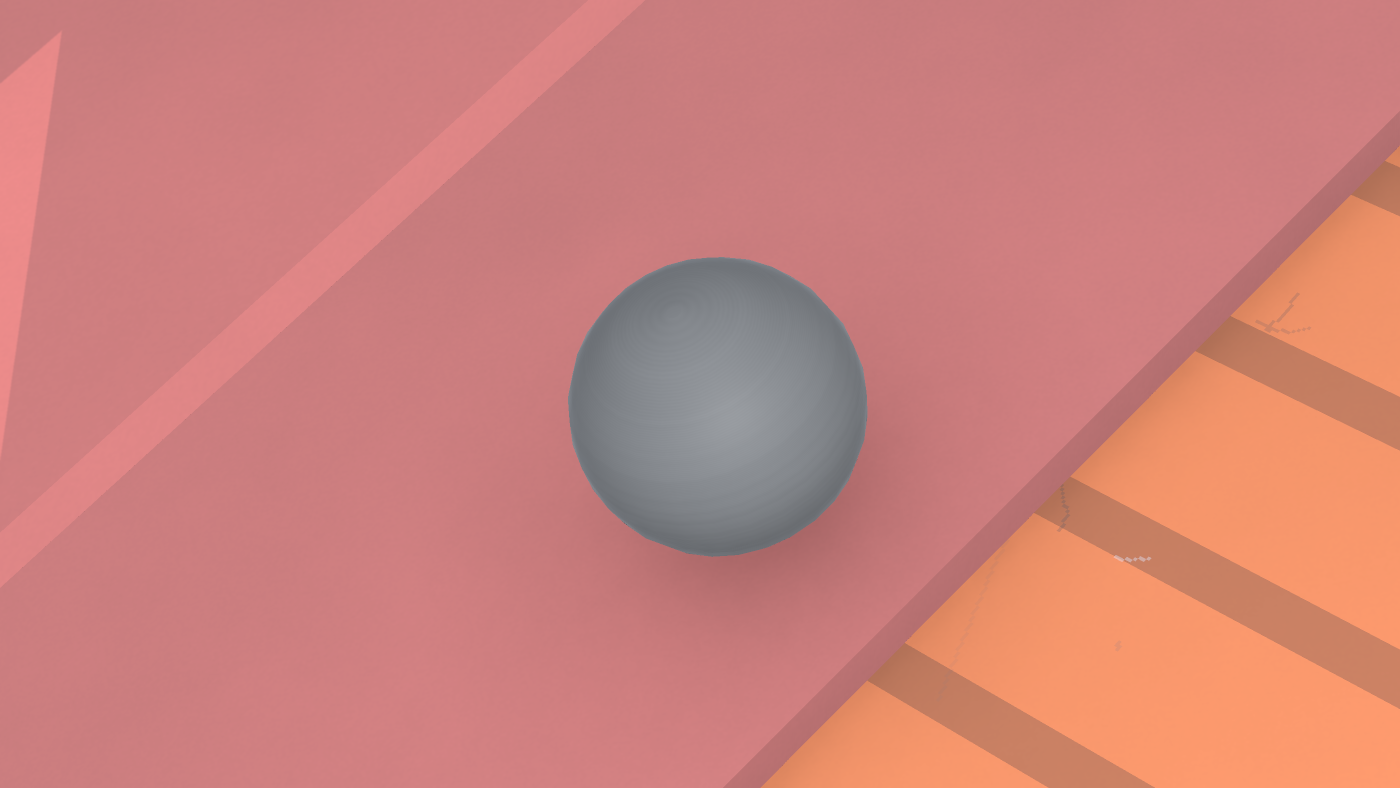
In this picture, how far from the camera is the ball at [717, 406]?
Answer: Approximately 21.7 inches.
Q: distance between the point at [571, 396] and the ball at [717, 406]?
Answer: Approximately 1.1 inches.
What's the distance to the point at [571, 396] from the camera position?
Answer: Approximately 22.4 inches.
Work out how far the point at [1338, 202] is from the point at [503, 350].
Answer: Approximately 5.3 inches.
